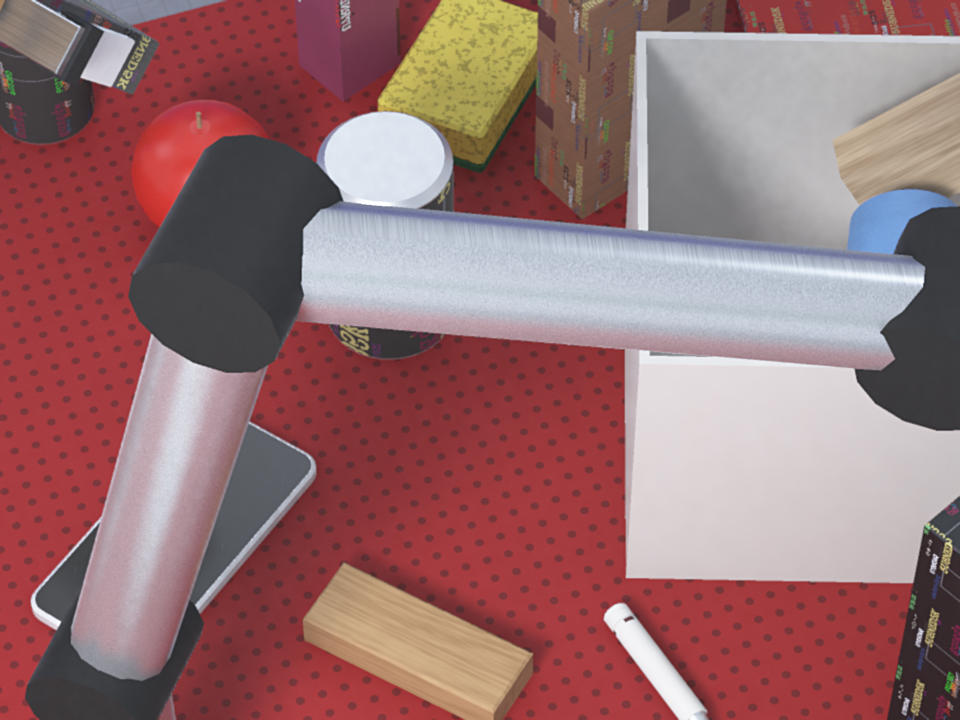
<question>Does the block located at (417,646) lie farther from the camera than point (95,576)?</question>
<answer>yes</answer>
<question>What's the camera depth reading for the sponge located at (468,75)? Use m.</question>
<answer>approximately 1.69 m</answer>
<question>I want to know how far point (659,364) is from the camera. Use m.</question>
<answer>approximately 1.40 m</answer>
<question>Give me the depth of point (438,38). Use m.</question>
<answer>approximately 1.71 m</answer>
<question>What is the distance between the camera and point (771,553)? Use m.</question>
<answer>approximately 1.51 m</answer>
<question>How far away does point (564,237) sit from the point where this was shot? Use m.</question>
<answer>approximately 1.08 m</answer>
